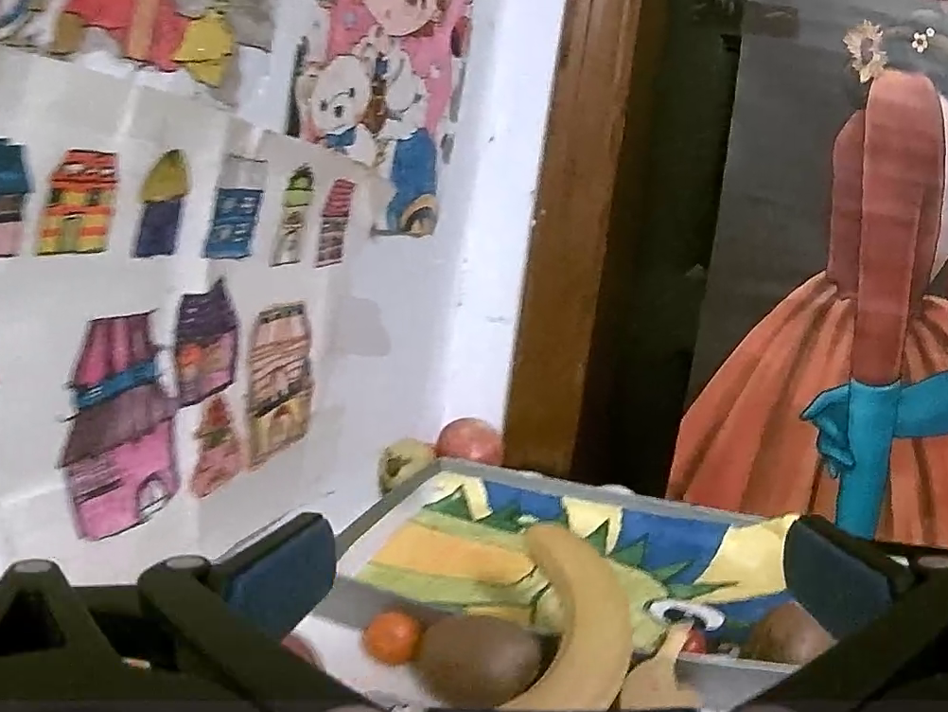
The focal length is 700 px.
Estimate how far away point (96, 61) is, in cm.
23.8
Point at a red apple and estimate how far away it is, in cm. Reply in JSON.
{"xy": [466, 438], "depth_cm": 65.8}
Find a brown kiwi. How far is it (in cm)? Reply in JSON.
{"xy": [471, 661], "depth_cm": 33.3}
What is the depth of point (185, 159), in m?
0.303
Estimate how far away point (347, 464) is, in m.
0.544
